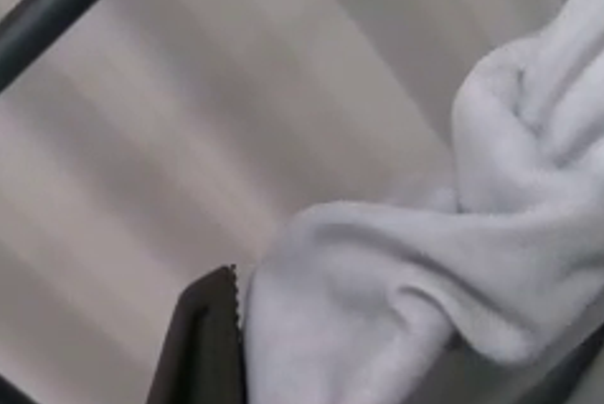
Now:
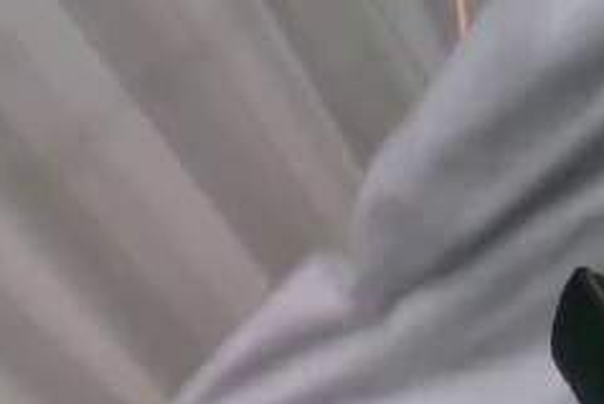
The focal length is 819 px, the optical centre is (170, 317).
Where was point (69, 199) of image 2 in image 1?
[255, 112]
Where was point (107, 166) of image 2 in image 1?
[293, 75]
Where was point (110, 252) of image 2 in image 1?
[297, 164]
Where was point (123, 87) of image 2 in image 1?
out of view
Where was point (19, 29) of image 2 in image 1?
out of view
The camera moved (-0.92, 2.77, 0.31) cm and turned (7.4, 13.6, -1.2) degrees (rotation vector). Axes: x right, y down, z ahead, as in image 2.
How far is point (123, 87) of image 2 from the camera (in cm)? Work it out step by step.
Same point in image 1: out of view, so can't triangulate
Depth ≈ 102.3 cm
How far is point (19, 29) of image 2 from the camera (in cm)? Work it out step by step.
Same point in image 1: out of view, so can't triangulate
Depth ≈ 95.3 cm
